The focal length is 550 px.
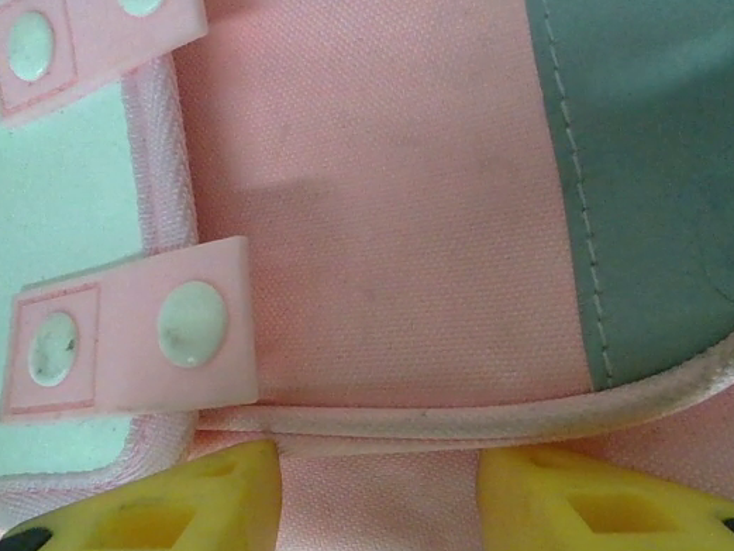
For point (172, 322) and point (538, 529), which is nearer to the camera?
point (538, 529)

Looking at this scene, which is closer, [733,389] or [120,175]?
[733,389]

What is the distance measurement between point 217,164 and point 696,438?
0.09 meters

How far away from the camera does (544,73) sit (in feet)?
0.28

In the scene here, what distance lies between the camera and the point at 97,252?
10.3 centimetres

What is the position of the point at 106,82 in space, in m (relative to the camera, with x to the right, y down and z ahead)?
(-0.050, -0.037, 0.105)

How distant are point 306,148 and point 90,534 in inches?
2.66

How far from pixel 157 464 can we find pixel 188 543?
0.04 metres

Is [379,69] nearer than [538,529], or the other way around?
[538,529]

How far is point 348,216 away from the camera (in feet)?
0.32

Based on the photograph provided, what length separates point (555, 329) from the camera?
8.3 centimetres

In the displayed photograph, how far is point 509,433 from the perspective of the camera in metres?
0.08

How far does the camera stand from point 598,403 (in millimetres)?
78

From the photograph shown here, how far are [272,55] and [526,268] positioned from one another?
0.06 metres

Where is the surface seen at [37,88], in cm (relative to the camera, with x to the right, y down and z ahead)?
(-6.7, -3.8, 11.1)

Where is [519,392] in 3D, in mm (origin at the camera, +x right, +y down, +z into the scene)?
(23, 18, 85)

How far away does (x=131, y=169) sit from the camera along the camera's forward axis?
101mm

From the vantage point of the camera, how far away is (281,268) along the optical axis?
10.0 centimetres

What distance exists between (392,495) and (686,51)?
84 millimetres

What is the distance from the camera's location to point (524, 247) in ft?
0.28

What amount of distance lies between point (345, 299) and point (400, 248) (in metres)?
0.01
